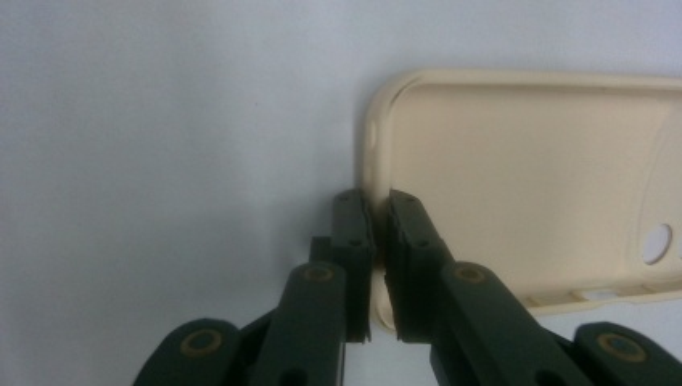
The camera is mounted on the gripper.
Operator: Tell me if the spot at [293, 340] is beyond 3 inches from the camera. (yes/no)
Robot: no
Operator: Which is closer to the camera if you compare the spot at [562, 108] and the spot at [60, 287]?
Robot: the spot at [60, 287]
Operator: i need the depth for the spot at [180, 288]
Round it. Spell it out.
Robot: four inches
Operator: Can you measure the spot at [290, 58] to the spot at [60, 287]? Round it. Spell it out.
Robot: four inches
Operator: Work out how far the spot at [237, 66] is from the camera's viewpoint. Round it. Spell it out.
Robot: four inches
